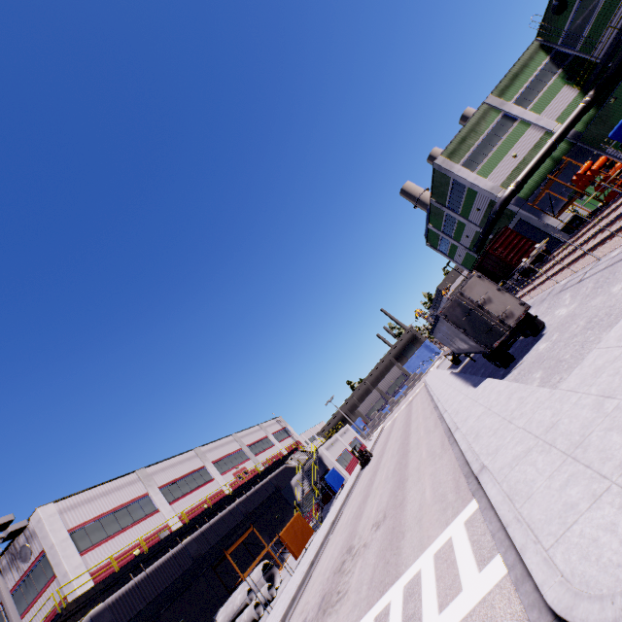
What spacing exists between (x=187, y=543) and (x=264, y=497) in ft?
42.6

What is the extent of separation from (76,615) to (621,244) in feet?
109

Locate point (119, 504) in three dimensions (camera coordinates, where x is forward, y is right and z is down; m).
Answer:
(25.22, -15.56, 15.72)

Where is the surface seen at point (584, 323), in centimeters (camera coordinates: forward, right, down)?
(1063, 935, 42)

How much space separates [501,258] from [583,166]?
9520 mm

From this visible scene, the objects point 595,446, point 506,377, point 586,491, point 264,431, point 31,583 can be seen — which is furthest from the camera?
point 264,431

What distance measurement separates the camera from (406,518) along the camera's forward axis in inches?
416

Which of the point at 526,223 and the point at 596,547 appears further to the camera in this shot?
the point at 526,223

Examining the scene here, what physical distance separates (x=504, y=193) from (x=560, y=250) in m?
7.42

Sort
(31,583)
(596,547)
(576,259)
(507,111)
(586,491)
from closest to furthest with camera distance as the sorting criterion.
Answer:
(596,547) < (586,491) < (576,259) < (31,583) < (507,111)

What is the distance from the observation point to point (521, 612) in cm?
411

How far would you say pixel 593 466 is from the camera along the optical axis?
14.8 ft

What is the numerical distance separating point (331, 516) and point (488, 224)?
32554 millimetres

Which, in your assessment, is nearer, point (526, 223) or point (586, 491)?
point (586, 491)

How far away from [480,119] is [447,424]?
34.0m

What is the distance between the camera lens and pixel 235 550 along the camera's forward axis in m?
29.0

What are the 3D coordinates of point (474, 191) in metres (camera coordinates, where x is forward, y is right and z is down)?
(33.53, 17.66, -12.84)

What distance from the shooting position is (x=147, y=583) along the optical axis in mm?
22031

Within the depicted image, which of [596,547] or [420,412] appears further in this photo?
[420,412]

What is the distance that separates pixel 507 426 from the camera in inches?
326

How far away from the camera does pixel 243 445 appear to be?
142ft

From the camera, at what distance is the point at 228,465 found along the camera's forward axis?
38375 mm

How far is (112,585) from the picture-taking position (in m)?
20.0
